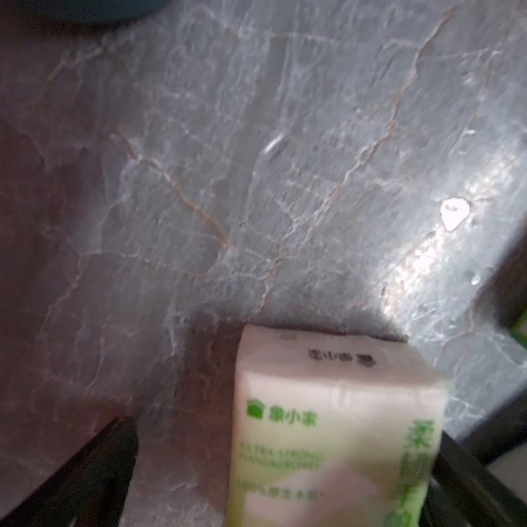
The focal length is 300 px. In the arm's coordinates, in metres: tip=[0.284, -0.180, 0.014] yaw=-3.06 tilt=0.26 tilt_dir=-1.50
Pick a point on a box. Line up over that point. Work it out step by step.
Box: pixel (341, 403)
Spot straight below the gripper: (269, 429)
Gap right in the picture ≈ 0.015 m
Gap up in the picture ≈ 0.026 m
Picture right, in the arm's axes = (cos(yaw), sin(yaw)) = (cos(-3.06), sin(-3.06)) = (-0.997, -0.082)
Picture up, in the arm's axes = (-sin(yaw), cos(yaw)) = (0.082, -0.997)
Move = gap right × picture right + gap up × picture up = 0.015 × (-0.997, -0.082) + 0.026 × (0.082, -0.997) = (-0.013, -0.027) m
New position = tip + move = (0.284, -0.180) + (-0.013, -0.027) = (0.271, -0.207) m
Distance to move = √((-0.013)² + (-0.027)²) = 0.030 m
Lined up before the move (within 0.02 m)? 0.030 ≥ 0.02, so no
